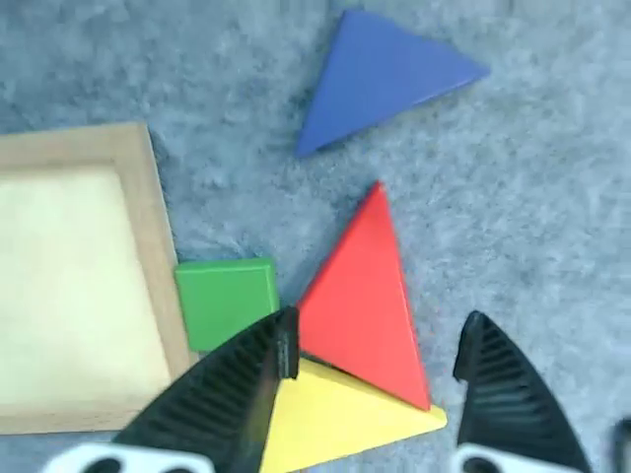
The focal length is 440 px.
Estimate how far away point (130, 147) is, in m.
0.14
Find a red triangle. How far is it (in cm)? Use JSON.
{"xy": [361, 296], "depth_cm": 15.8}
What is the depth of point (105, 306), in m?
0.17
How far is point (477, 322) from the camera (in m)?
0.11
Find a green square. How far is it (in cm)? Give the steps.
Location: (227, 300)
Edge pixels: (181, 310), (277, 292)
Apparent size = √((277 − 181)² + (310 − 292)²) = 98 px
True size ≈ 3.6 cm
Distance from the camera = focal length × true size ÷ apparent size = 440 × 3.6 ÷ 98 = 16.2 cm
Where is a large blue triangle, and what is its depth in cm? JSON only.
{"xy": [379, 73], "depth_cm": 13.2}
